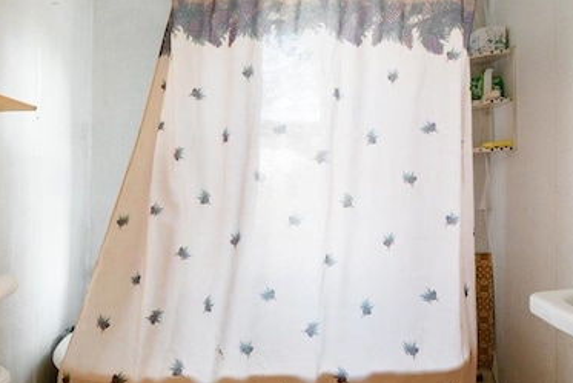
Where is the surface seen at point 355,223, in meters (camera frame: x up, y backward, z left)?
(-0.13, -1.70, -0.25)

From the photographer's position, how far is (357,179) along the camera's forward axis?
67.4 inches

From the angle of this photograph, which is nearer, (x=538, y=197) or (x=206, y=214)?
(x=206, y=214)

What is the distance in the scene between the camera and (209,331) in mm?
1609

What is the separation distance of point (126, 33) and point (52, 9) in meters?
0.52

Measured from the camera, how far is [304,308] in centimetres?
166

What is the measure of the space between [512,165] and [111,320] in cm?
200

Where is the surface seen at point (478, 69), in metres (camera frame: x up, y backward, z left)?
(0.64, -2.47, -1.00)

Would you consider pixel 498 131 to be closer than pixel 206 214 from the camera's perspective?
No

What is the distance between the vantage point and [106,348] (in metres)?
1.56

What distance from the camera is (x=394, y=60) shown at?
5.70 feet

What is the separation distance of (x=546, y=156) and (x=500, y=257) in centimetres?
59

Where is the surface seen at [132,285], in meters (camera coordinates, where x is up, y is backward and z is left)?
(-0.36, -1.61, 0.59)

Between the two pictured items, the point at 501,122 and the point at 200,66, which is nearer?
the point at 200,66

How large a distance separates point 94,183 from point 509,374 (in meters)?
2.40

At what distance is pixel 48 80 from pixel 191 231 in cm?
97

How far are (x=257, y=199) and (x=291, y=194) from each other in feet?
0.43

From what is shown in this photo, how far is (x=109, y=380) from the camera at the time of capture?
1.54 metres

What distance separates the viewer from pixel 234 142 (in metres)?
1.66

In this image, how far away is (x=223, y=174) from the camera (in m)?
1.66

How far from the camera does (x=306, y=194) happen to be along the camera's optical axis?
1.69 m
